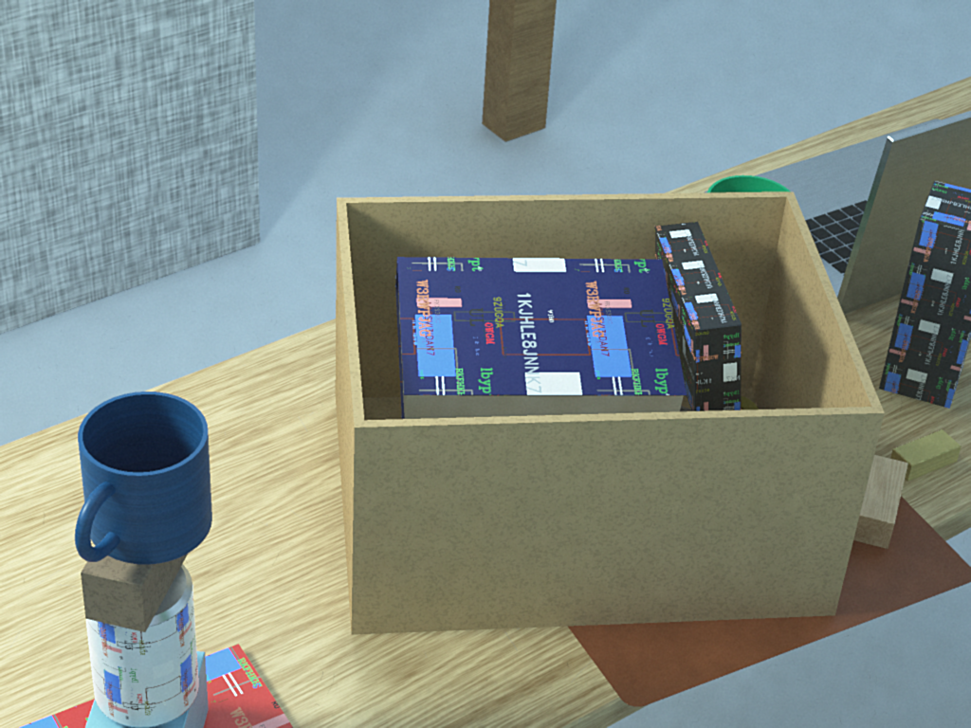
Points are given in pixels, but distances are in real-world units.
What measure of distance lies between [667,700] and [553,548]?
3.284 ft

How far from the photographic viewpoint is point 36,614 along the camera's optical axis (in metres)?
1.522

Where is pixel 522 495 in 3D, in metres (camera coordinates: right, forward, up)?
(0.028, 1.446, -0.100)

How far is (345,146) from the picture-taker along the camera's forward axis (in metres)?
3.408

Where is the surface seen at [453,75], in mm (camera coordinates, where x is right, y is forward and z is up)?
(-61, 3625, 552)

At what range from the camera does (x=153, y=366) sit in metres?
2.895

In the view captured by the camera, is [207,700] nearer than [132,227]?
Yes

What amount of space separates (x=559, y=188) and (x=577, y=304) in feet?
5.943

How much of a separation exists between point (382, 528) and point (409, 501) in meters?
0.033

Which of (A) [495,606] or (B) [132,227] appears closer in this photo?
(A) [495,606]

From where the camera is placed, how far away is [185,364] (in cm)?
290.2

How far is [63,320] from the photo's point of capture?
2.970 m

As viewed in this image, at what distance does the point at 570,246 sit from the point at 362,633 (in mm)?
391

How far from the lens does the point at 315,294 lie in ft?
10.037

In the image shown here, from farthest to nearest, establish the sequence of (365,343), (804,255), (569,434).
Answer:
1. (365,343)
2. (804,255)
3. (569,434)

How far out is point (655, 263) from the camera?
1.588 m

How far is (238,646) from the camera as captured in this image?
58.74 inches
